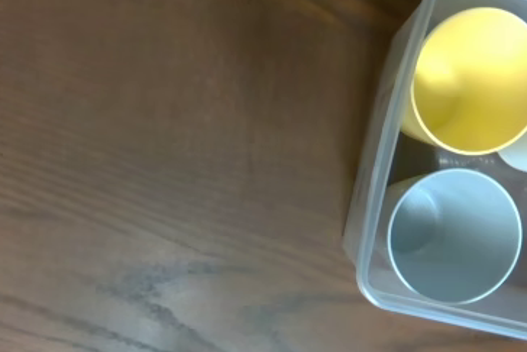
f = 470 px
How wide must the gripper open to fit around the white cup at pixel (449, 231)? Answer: Something like 7.9 cm.
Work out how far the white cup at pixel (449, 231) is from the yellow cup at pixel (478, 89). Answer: Roughly 9.5 cm.
